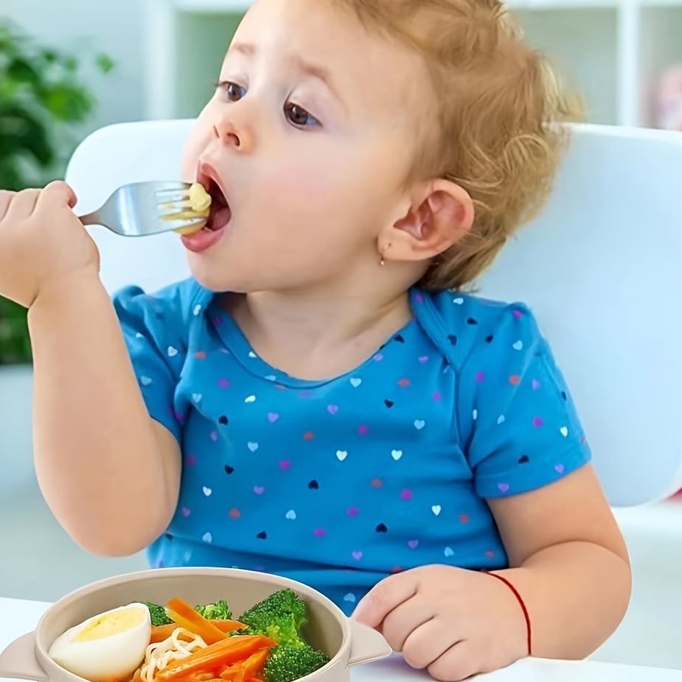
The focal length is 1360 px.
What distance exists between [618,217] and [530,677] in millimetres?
428

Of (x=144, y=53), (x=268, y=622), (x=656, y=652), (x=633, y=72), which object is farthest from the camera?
(x=144, y=53)

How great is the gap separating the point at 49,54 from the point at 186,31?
354 millimetres

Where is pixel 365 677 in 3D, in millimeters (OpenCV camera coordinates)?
(12, 162, 650)

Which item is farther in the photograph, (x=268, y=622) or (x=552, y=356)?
(x=552, y=356)

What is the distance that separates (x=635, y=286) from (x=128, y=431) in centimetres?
37

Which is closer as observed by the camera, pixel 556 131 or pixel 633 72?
pixel 556 131

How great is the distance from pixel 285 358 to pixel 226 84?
0.21m

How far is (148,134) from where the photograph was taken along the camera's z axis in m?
1.08

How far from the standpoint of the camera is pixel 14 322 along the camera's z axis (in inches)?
119

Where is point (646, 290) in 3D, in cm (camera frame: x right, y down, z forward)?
(21, -4, 97)

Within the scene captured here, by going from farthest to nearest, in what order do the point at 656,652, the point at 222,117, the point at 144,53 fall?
the point at 144,53
the point at 656,652
the point at 222,117

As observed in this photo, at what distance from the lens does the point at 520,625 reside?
0.77 metres

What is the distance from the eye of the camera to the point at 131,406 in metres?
0.87

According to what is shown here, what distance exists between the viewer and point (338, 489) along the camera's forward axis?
976mm

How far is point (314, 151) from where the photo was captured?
0.94m

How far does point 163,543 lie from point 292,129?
0.33 meters

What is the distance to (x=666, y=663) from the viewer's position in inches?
82.6

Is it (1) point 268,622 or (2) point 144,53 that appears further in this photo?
(2) point 144,53

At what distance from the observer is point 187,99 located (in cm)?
318

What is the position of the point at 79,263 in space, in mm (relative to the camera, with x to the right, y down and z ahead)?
(-158, -47, 809)

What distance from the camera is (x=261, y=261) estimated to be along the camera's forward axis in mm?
946

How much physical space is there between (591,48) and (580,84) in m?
0.09
